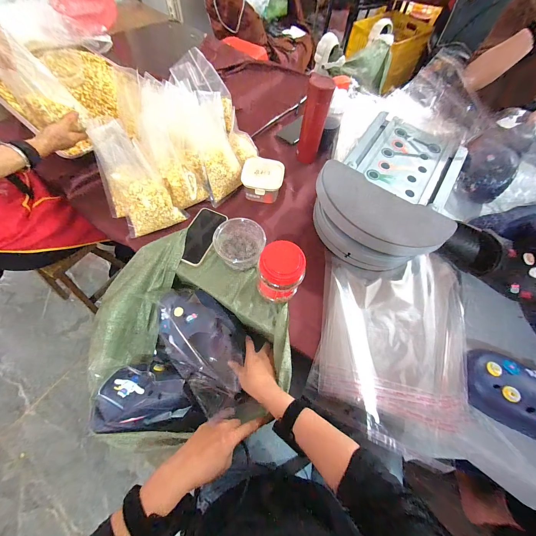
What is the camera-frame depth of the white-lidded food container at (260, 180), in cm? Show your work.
Edge pixels: (262, 157), (262, 203)
Physical span across the view ~ 12.8 cm
Apparent span = 203 - 157 = 46 px
Focal length ~ 240 px
Distance = focal length * physical span / apparent span = 240 * 12.8 / 46 = 66.8 cm
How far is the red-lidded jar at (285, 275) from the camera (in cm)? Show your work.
Edge pixels: (280, 240), (280, 302)
Physical span across the view ~ 13.2 cm
Apparent span = 302 - 240 = 62 px
Distance = focal length * physical span / apparent span = 240 * 13.2 / 62 = 51.1 cm
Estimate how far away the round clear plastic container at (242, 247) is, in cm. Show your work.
Edge pixels: (212, 244), (266, 244)
Physical span across the view ~ 12.9 cm
Apparent span = 266 - 212 = 54 px
Distance = focal length * physical span / apparent span = 240 * 12.9 / 54 = 57.3 cm
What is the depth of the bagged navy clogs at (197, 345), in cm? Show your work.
Edge pixels: (170, 290), (241, 402)
Physical span across the view ~ 27.8 cm
Apparent span = sqrt((241 - 170)**2 + (402 - 290)**2) = 133 px
Distance = focal length * physical span / apparent span = 240 * 27.8 / 133 = 50.2 cm
